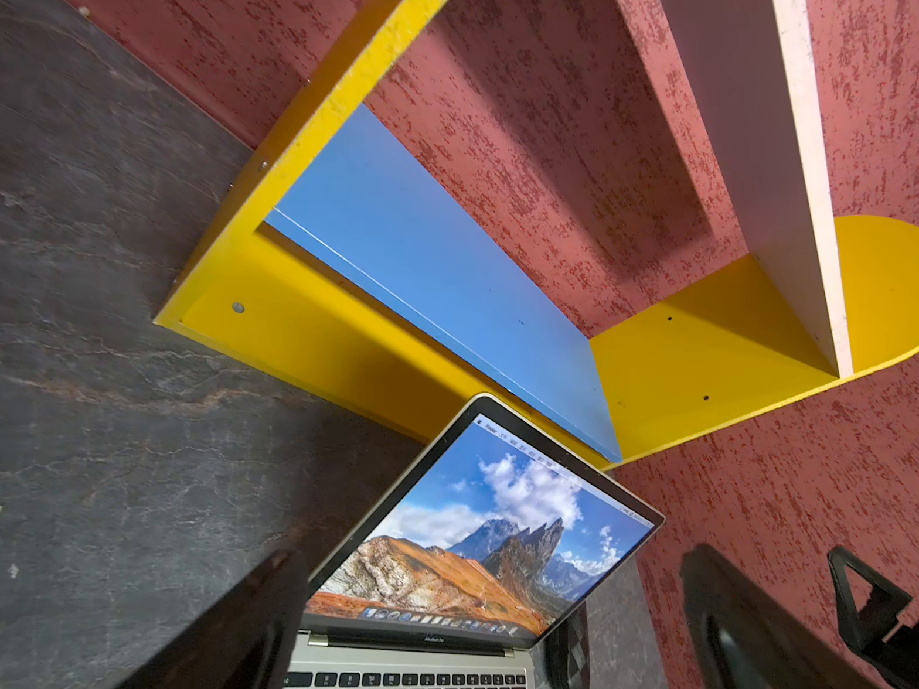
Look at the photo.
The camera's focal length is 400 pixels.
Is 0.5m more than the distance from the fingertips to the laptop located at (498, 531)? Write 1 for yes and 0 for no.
1
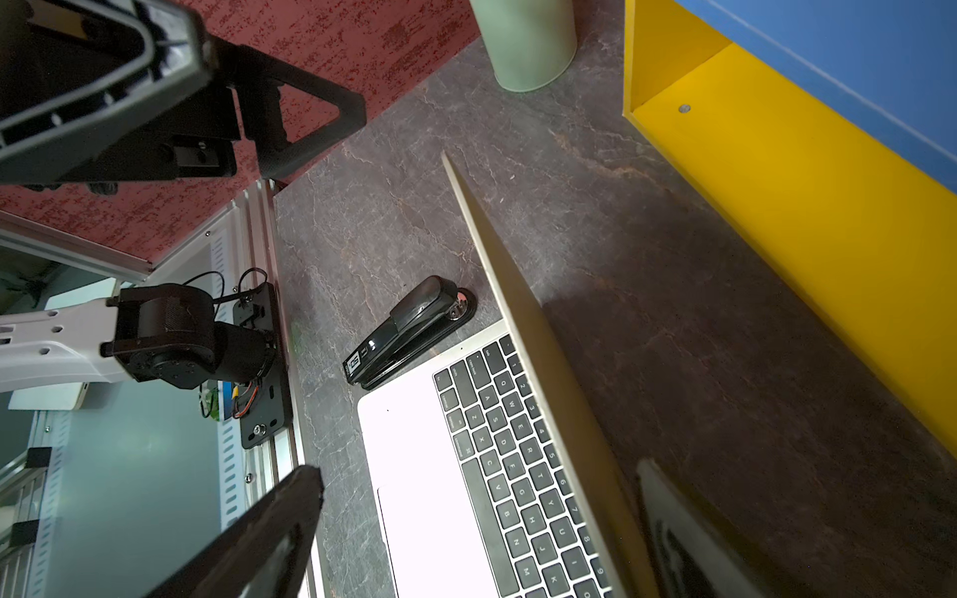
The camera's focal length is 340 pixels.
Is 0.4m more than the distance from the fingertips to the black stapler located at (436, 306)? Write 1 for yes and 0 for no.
1
